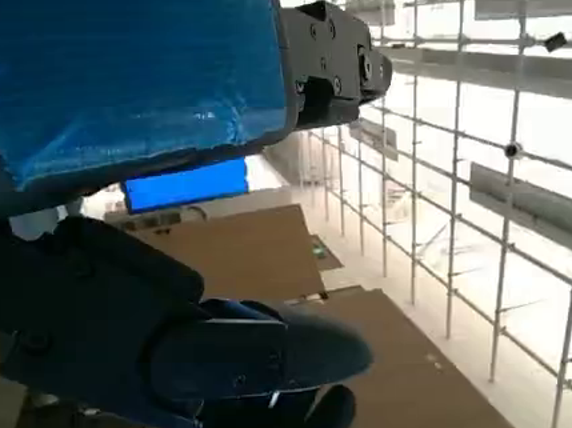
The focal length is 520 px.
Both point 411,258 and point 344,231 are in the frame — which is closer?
point 411,258

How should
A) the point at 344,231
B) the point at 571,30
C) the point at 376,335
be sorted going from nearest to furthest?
the point at 571,30 → the point at 376,335 → the point at 344,231

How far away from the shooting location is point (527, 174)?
2.876m

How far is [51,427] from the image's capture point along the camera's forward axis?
8.185 ft

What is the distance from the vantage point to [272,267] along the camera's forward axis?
3.554 m

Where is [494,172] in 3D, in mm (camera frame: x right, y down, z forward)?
(1225, -243, 3058)

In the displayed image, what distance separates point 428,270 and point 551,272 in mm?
960

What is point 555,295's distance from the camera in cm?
286.1

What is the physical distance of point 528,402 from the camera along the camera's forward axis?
263.2 cm

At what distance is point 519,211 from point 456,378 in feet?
3.271

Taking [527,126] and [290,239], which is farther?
[290,239]

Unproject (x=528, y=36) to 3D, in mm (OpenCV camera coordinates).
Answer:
(1203, -878, 2588)

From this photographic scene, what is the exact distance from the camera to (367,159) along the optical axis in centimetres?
450.9

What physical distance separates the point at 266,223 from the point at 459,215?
1320mm

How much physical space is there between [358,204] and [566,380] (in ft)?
7.803

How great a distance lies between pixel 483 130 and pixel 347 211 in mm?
1820

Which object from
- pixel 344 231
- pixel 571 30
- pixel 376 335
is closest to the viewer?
pixel 571 30

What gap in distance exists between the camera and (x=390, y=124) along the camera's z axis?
4.126 m

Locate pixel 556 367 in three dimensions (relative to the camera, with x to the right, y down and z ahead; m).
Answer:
(1.428, 0.808, 2.674)

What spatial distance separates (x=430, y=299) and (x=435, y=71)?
4.985 ft

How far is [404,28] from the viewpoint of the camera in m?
3.676

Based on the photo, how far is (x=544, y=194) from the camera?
2.706 metres
